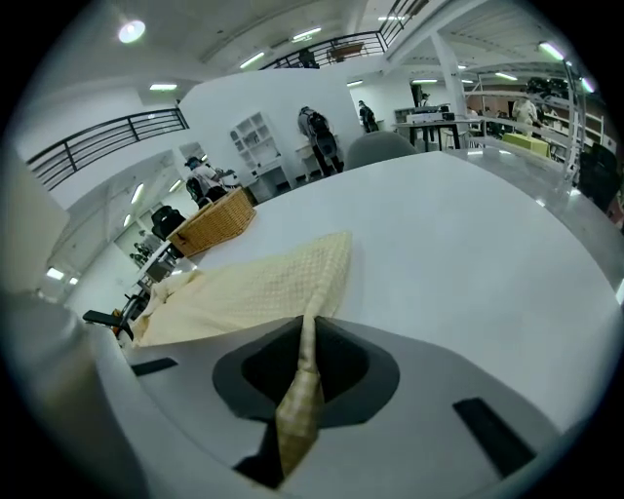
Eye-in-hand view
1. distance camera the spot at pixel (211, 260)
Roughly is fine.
1 foot.
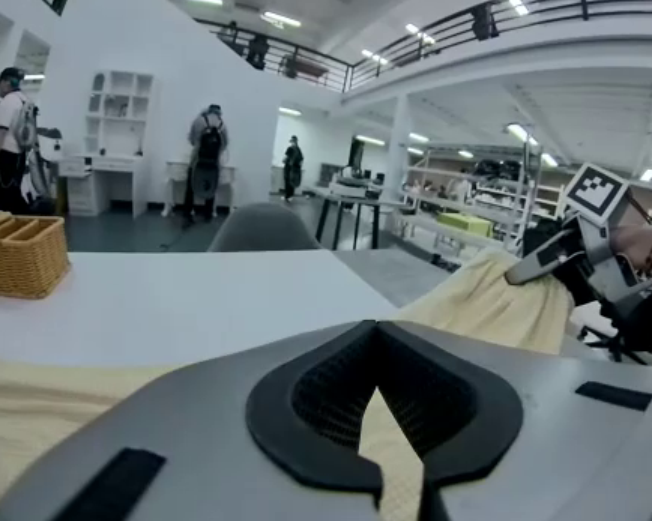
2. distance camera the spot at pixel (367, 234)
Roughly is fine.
12 feet.
